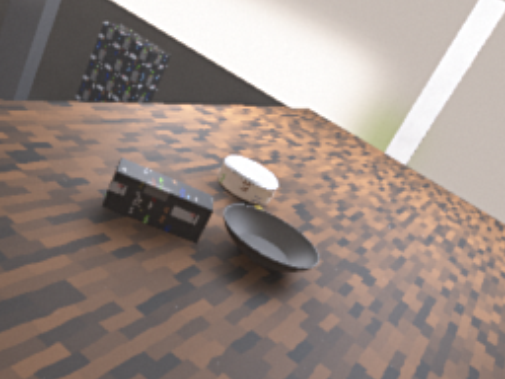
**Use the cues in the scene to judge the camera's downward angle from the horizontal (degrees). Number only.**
19

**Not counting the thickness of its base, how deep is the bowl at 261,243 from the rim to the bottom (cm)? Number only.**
2.4

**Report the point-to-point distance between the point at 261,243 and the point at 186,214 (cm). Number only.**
11.9

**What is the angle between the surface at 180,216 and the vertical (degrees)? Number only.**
0

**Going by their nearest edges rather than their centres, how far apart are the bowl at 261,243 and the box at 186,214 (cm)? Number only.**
2.0

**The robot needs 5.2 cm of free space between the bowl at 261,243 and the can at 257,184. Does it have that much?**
yes

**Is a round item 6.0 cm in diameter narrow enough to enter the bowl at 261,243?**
yes

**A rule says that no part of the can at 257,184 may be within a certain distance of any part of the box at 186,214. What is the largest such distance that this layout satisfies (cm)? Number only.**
14.6

